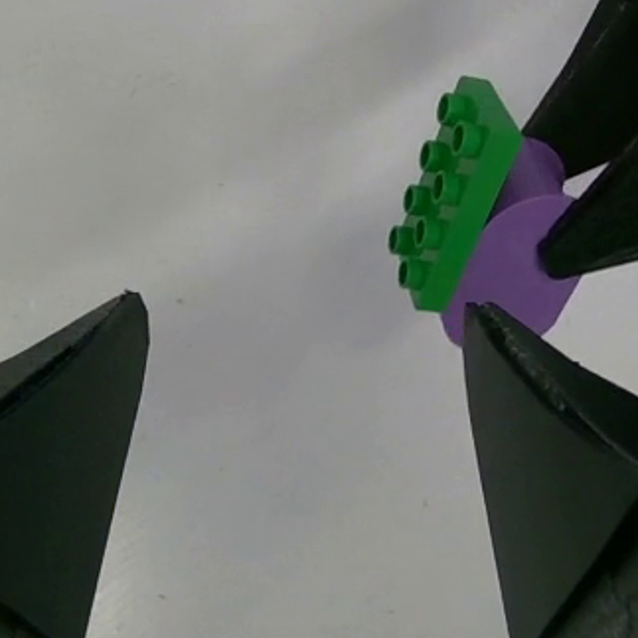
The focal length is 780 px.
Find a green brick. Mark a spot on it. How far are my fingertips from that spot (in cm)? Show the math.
Where the fingertips would meet: pixel (302, 312), depth ≈ 14.9 cm
Green brick: pixel (455, 204), depth ≈ 20.9 cm
Ahead = object depth - fingertip depth = 20.9 - 14.9 = 6.0 cm
Right of the fingertips ≈ 3.9 cm
Down from the fingertips ≈ -2.2 cm
Straight-line distance = √(ahead² + right² + down²) = √(6.0² + 3.9² + (-2.2)²) = 7.5 cm
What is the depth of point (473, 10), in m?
0.489
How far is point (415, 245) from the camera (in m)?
0.223
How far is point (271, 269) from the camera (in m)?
0.414
